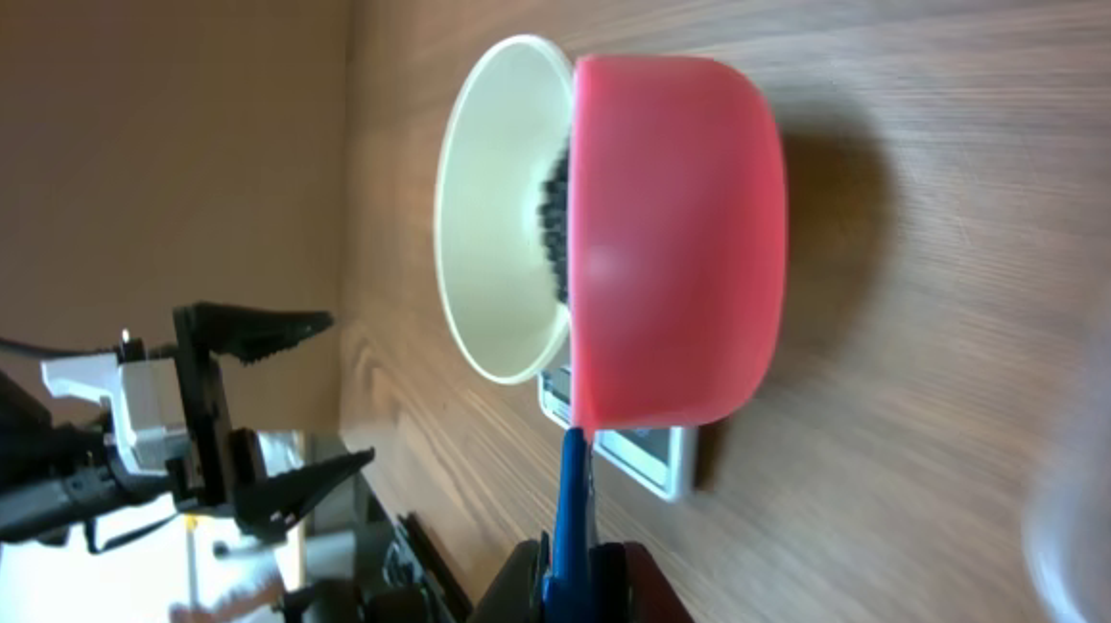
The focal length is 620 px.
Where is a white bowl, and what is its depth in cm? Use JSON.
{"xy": [511, 115], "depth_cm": 35.1}
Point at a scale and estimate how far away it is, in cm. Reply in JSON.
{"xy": [653, 453], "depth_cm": 34.9}
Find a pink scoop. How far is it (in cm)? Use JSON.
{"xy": [678, 184], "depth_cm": 17.8}
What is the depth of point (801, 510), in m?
0.29
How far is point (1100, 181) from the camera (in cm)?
19.2
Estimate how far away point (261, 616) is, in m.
0.56
